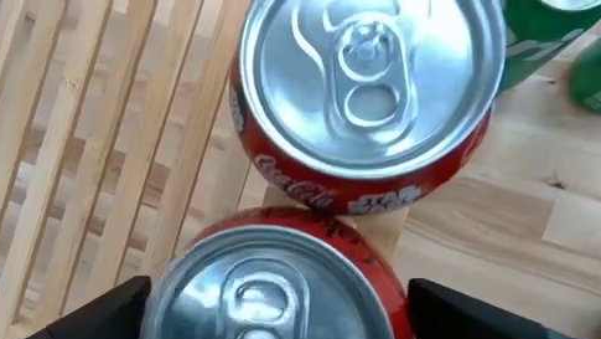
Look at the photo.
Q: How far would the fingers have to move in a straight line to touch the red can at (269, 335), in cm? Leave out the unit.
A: 2.4
